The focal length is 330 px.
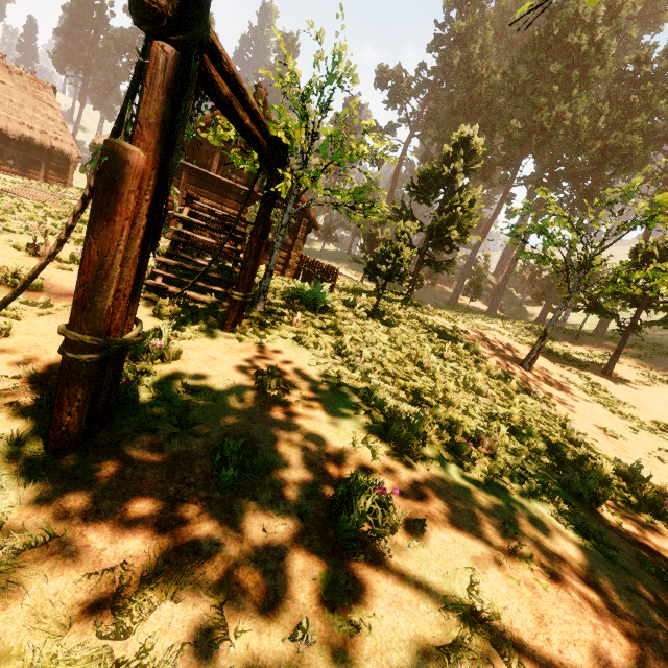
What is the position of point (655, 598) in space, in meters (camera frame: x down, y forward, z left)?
(2.62, 3.30, -3.19)

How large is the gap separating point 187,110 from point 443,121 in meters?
42.9

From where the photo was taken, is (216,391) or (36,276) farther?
(216,391)

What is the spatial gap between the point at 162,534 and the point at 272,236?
54.5 ft

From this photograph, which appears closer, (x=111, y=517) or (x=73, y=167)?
(x=111, y=517)

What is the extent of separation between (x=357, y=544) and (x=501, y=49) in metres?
64.2

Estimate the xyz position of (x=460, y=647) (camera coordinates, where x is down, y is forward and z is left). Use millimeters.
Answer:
(2109, 2246, -853)

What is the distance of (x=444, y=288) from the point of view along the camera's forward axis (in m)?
43.4

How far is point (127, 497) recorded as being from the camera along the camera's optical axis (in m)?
2.57

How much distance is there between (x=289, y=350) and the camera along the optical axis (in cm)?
628

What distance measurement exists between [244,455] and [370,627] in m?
1.68

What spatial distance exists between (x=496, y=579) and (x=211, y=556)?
2.38m

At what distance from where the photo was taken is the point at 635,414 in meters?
12.2

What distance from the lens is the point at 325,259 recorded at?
45438mm

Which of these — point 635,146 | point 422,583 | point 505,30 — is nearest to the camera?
point 422,583

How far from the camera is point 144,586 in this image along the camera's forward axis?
2012 millimetres

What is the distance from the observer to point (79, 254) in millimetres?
7418

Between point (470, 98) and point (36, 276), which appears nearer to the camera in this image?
point (36, 276)

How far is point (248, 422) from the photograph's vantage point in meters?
3.84

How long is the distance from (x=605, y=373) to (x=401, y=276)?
43.0 ft

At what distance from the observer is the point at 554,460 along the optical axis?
20.4 ft

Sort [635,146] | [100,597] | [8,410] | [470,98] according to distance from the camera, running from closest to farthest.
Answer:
1. [100,597]
2. [8,410]
3. [635,146]
4. [470,98]

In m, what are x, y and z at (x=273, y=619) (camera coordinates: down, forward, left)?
(1.79, 2.10, 0.38)
